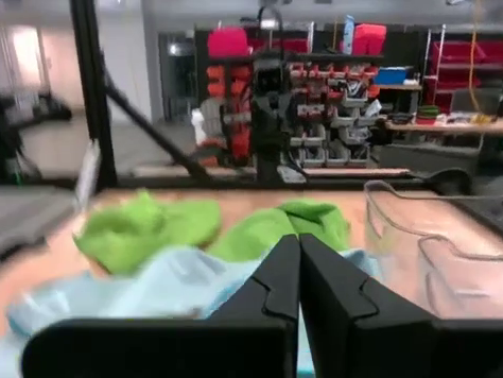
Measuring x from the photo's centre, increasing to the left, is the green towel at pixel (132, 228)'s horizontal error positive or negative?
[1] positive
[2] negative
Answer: [1] positive
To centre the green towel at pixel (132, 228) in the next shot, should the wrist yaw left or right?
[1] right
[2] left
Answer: [2] left
